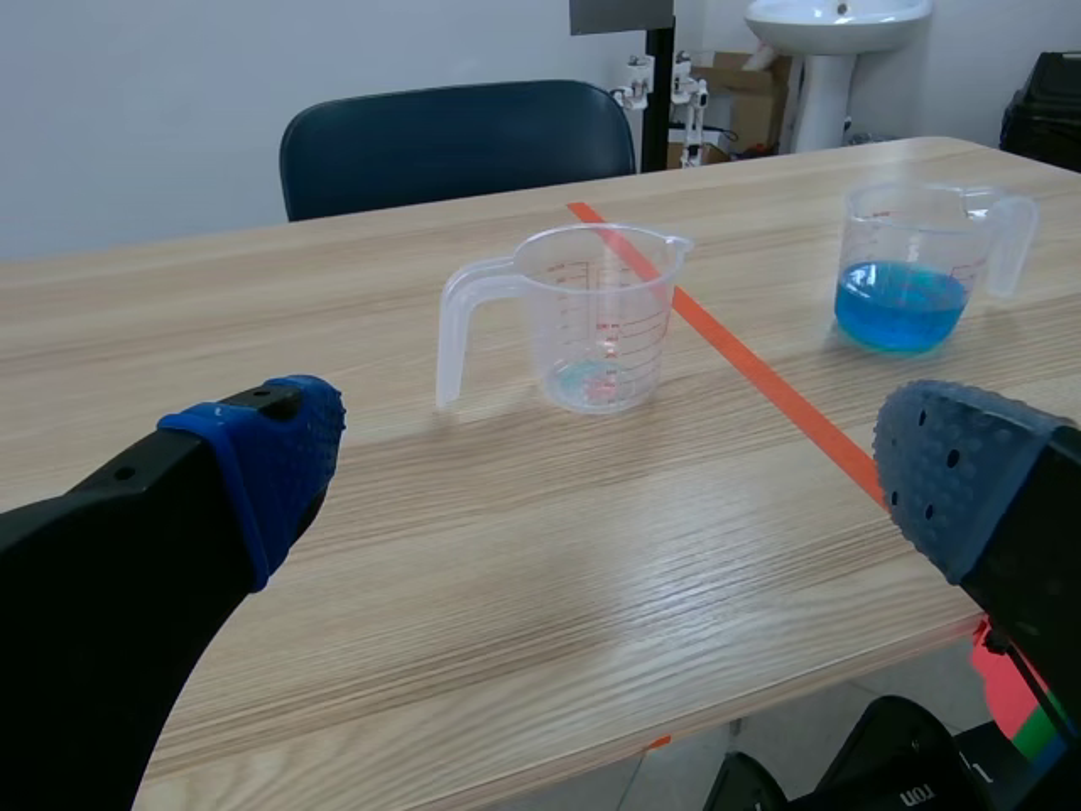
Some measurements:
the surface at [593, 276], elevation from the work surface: 5.8 cm
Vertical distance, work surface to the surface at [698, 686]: 0.0 cm
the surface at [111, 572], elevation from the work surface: 17.8 cm
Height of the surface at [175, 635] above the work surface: 16.4 cm
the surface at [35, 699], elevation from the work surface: 17.5 cm
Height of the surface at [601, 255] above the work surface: 7.1 cm
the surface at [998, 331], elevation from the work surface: 0.0 cm
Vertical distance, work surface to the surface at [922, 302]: 4.0 cm
